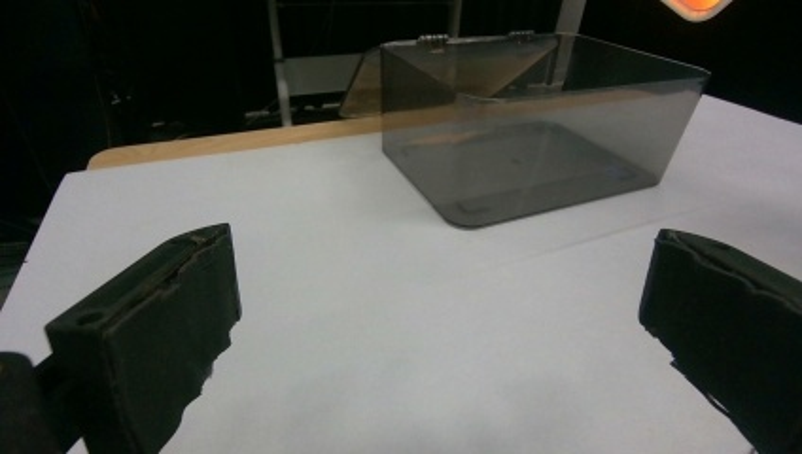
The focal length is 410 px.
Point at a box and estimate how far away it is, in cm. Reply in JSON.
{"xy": [536, 120], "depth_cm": 27.1}
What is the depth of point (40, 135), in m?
1.194
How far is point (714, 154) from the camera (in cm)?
43.8
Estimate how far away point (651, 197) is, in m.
0.357
